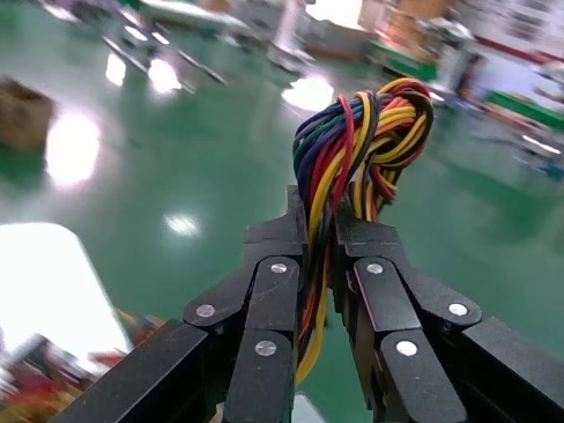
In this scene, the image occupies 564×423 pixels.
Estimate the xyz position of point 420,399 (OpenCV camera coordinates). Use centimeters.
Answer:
(2.1, 2.9, 7.8)

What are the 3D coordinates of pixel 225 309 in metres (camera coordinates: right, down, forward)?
(-0.011, 0.020, 0.103)

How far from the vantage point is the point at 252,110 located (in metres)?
4.254

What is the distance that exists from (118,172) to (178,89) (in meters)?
1.637

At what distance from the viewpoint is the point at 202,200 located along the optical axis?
271.1 cm

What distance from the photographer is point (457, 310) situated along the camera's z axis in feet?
0.328

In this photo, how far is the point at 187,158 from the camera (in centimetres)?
308.1

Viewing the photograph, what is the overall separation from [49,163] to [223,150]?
1119 millimetres

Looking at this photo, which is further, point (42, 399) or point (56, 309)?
point (56, 309)

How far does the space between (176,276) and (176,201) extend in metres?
0.612

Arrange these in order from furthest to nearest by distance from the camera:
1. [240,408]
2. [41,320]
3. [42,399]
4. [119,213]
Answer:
[119,213], [41,320], [42,399], [240,408]

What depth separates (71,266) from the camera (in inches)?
41.12

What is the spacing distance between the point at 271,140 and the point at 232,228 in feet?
4.495

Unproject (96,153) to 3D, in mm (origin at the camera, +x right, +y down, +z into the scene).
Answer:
(-1047, -330, 2834)

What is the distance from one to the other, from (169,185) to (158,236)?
0.493 meters

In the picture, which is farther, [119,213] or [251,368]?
[119,213]

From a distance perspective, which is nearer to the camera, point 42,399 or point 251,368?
point 251,368

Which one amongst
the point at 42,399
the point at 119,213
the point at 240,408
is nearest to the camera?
the point at 240,408

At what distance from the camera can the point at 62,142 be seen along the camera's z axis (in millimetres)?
2835

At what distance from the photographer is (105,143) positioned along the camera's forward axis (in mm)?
2962

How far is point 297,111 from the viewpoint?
4.573 m

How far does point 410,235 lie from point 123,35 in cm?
352.6

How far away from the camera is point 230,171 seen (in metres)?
3.100
